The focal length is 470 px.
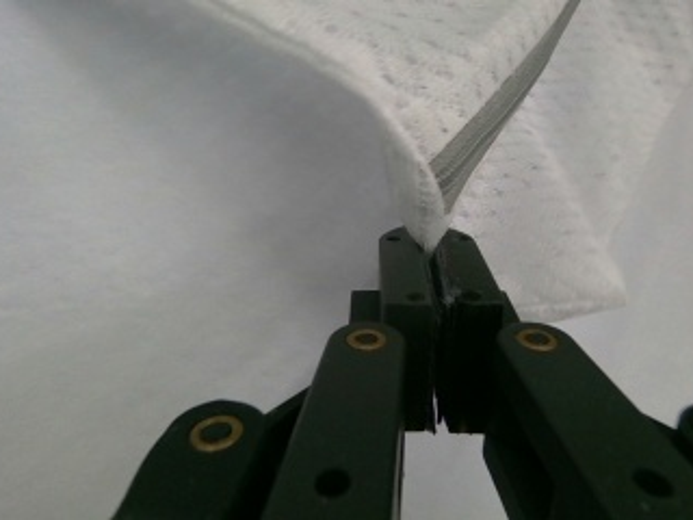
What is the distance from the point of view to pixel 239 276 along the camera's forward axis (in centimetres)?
11.9

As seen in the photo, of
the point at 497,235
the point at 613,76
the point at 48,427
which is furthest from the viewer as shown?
the point at 613,76

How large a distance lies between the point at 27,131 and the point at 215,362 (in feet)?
0.222

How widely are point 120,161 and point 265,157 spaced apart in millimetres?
35

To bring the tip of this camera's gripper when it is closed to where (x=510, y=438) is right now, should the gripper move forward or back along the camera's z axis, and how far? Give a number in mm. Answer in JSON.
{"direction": "back", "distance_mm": 42}

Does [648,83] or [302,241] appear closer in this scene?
[302,241]

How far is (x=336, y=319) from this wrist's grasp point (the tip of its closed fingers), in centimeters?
2.7

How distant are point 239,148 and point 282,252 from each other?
0.099ft

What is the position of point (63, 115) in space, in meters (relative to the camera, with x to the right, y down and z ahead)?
(-0.066, -0.034, 0.114)

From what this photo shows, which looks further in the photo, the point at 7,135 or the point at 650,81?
the point at 650,81

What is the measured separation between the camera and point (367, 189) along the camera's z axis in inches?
5.37

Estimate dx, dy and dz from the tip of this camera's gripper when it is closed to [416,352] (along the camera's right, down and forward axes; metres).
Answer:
(-0.005, 0.013, -0.033)

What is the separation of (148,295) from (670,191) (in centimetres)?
20.1

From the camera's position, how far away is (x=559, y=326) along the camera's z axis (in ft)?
0.498

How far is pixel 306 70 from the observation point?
0.453 ft

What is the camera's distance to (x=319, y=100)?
0.137 m

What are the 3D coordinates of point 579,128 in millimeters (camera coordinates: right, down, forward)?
(90, -51, 175)

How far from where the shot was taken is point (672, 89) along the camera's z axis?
203 mm

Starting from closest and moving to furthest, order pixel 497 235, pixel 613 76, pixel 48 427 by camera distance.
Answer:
pixel 48 427 → pixel 497 235 → pixel 613 76

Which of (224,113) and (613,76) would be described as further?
(613,76)

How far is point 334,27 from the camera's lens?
0.139 meters

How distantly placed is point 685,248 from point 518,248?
0.308 ft

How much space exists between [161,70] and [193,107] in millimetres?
12

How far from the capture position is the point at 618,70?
191 mm

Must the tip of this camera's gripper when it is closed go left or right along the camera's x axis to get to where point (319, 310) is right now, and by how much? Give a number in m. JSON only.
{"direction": "left", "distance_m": 0.024}

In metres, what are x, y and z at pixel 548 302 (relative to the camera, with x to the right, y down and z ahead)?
(0.065, 0.013, 0.146)

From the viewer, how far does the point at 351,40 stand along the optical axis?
0.138 metres
